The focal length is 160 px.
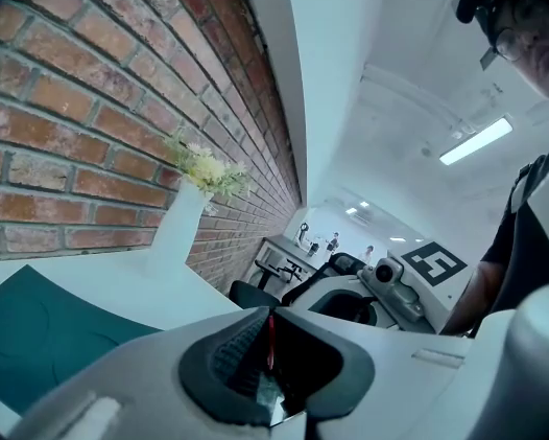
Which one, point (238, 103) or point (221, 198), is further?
point (221, 198)

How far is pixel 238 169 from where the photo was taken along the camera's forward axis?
33.9 centimetres

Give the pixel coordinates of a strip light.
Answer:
(475, 142)

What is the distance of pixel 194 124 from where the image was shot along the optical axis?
13.68 inches

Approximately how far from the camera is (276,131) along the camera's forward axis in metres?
0.742

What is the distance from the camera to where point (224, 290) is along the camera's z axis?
1321 mm

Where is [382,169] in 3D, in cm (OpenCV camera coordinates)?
(195.9, -93.0, 252.5)

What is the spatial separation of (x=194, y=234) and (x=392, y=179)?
328.6 centimetres

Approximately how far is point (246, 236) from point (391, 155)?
288.7cm

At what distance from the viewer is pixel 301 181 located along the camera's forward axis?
155.7cm

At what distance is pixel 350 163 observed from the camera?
274.4 centimetres

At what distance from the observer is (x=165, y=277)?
1.011 feet

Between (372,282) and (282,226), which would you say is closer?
(372,282)

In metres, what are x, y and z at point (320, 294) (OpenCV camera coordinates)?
(0.047, 0.074, 0.145)

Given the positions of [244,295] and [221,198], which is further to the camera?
[244,295]

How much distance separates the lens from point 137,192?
29.0cm

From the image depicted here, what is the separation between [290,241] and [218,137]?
2133 millimetres

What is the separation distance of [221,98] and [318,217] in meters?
3.981
